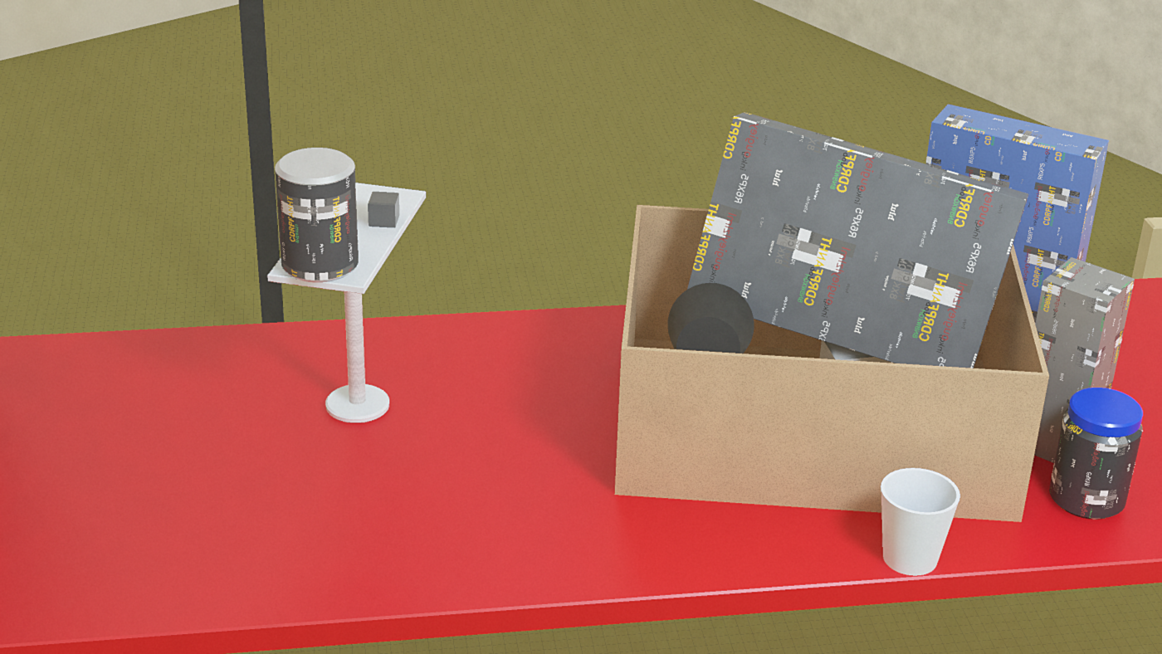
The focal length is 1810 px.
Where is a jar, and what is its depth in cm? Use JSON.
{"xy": [1096, 453], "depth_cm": 174.1}
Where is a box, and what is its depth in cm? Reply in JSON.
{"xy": [856, 243], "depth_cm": 184.8}
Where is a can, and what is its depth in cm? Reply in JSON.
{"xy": [317, 214], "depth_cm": 168.1}
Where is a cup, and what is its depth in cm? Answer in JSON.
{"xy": [915, 519], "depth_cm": 165.8}
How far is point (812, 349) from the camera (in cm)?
204.0
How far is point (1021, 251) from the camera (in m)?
1.957
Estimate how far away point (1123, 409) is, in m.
1.750
